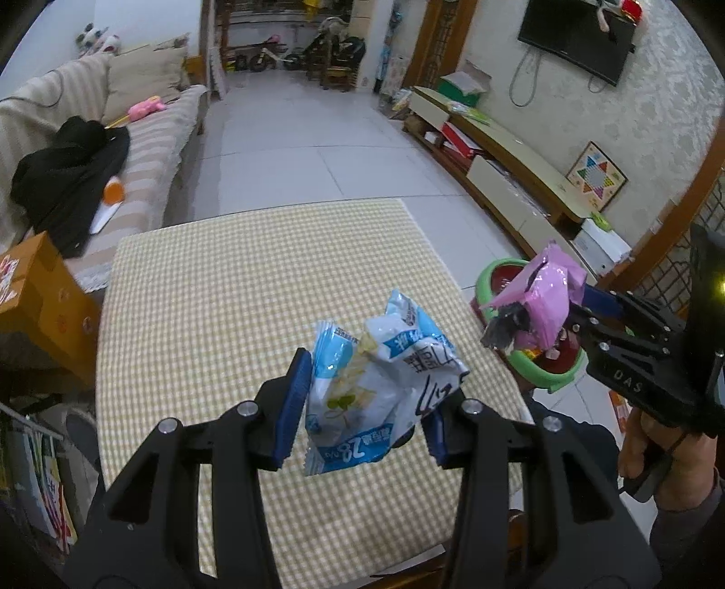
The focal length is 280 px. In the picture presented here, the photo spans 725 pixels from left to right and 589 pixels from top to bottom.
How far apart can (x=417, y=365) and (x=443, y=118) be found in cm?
188.3

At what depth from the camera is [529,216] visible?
1165 mm

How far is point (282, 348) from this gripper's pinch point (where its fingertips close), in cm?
20.7

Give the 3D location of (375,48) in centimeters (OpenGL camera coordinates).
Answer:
(15.7, 260.5, -226.1)

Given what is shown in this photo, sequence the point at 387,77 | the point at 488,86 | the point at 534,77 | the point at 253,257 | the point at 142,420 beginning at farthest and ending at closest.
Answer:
1. the point at 387,77
2. the point at 488,86
3. the point at 534,77
4. the point at 253,257
5. the point at 142,420

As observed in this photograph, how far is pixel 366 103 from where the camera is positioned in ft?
7.808

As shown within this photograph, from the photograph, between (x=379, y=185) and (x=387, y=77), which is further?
(x=387, y=77)

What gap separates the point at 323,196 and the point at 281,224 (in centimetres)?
87.1

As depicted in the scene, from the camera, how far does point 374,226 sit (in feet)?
1.553

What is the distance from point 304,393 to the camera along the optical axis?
93 millimetres

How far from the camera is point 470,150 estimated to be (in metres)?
1.383

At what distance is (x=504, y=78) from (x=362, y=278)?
1956 mm

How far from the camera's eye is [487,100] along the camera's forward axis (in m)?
1.548

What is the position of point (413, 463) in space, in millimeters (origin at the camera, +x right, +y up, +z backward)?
(57, -195, -253)

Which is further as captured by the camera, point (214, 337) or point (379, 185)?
point (379, 185)

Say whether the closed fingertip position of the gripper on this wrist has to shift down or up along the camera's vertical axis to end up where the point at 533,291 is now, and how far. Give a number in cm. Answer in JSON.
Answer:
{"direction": "up", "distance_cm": 3.2}

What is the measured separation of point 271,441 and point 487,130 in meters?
1.735

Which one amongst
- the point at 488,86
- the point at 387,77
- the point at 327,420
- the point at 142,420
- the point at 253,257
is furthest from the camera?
the point at 387,77

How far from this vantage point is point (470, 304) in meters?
0.411

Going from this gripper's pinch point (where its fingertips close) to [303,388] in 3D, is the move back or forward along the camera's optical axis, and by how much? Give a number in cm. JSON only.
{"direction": "back", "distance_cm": 3.7}

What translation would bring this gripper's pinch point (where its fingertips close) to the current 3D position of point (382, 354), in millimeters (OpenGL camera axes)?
(7, 13, 45)

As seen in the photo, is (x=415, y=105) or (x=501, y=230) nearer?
(x=501, y=230)

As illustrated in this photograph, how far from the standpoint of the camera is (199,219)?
1.025 metres

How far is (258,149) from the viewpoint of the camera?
1.456 meters

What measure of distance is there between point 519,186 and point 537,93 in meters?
0.746

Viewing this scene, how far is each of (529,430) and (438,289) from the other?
0.359 meters

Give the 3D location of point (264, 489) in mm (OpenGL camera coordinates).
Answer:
(-95, -204, -209)
